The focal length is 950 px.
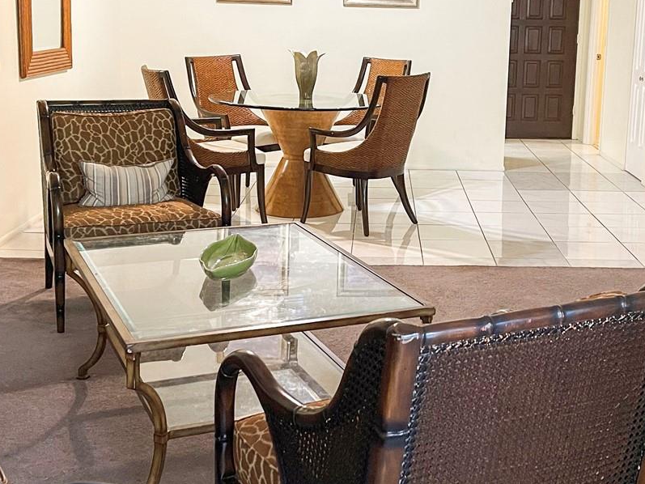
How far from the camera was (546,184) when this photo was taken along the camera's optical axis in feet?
24.0

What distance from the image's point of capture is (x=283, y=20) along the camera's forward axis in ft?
25.0

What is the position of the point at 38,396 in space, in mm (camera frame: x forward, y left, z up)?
(3324, 952, -514)

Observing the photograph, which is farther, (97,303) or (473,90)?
(473,90)

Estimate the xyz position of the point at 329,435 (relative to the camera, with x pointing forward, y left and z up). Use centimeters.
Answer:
(170, -1, -34)

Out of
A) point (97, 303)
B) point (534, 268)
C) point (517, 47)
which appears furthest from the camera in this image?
point (517, 47)

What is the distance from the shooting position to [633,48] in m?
7.83

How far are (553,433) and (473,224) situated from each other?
4.31 m

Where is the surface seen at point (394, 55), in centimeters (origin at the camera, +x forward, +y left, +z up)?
(769, -59, 153)

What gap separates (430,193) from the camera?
22.7 ft

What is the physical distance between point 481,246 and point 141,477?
3.04 metres

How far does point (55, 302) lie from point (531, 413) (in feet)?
9.45

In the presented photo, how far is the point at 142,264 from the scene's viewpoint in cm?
322

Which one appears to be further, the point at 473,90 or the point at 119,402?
the point at 473,90

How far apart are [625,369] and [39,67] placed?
4.91 m

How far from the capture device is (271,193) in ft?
20.1

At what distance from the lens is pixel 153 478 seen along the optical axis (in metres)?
2.57

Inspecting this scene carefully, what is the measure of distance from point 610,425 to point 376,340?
0.54 m

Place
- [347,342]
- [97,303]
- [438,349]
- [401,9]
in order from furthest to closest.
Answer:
[401,9] > [347,342] > [97,303] > [438,349]

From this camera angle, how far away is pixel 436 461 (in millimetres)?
1600

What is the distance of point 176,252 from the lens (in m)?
3.37

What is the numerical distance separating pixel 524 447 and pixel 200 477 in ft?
4.36
